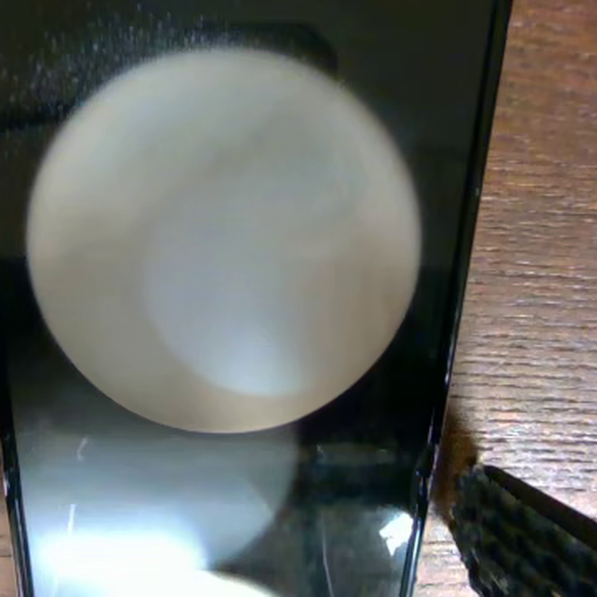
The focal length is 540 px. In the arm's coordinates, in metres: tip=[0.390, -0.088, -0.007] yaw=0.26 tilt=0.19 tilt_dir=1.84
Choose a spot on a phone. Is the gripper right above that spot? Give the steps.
Phone: at (292, 498)
Where the gripper would land: (213, 488)
Gap right in the picture ≈ 0.015 m
Gap up in the picture ≈ -0.002 m
Picture right, in the arm's axes = (cos(yaw), sin(yaw)) = (cos(0.26), sin(0.26)) = (0.966, 0.257)
Picture up, in the arm's axes = (-sin(yaw), cos(yaw)) = (-0.257, 0.966)
Move = gap right · picture right + gap up · picture up = 0.015 · (0.966, 0.257) + (-0.002) · (-0.257, 0.966) = (0.015, 0.002) m
Target = tip + move = (0.390, -0.088) + (0.015, 0.002) = (0.405, -0.086) m
Distance to move = √(0.015² + 0.002²) = 0.015 m
Lined up (within 0.02 m)? 0.015 < 0.02, so yes
